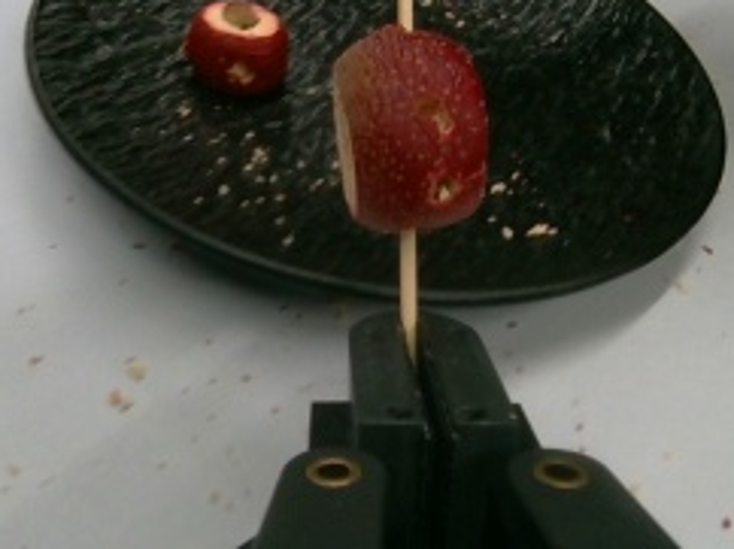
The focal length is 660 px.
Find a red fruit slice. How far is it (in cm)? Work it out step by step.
Position in the image: (407, 86)
Edges: (410, 31), (410, 229)
Apparent size = 229 − 31 = 198 px
Physical size ≈ 2.6 cm
Depth = focal length × physical size ÷ apparent size = 660 × 2.6 ÷ 198 = 8.7 cm
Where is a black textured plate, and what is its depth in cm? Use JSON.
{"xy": [216, 162], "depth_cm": 17.2}
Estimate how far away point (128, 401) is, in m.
0.144
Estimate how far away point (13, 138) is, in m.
0.187
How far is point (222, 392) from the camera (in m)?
0.149
